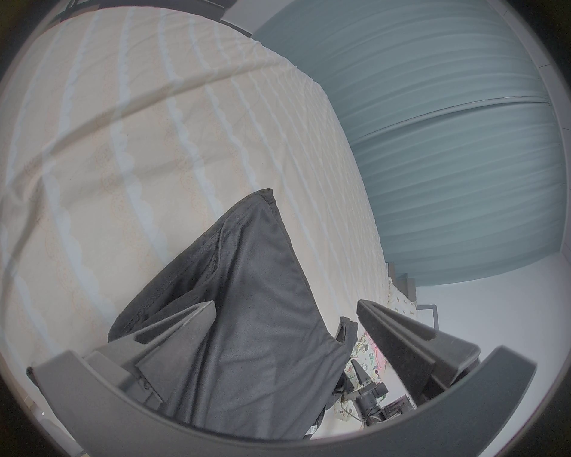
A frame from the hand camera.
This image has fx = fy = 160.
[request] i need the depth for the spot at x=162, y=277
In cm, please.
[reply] 11.7 centimetres
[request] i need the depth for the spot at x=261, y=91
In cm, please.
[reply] 29.2 centimetres
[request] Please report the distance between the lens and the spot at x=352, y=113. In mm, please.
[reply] 1035 millimetres
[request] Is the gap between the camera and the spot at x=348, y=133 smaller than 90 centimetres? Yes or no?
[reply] No
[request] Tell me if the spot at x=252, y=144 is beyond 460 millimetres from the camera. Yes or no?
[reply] No
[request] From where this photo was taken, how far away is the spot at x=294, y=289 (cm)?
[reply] 25.1 centimetres
